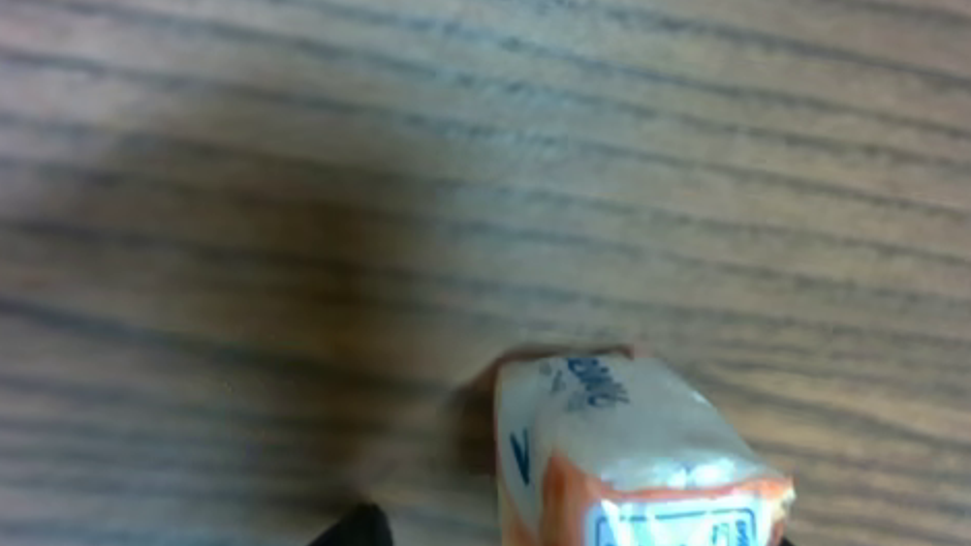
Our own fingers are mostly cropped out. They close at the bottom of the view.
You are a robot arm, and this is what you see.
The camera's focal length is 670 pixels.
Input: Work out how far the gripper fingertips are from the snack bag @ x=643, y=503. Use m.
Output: 0.032 m
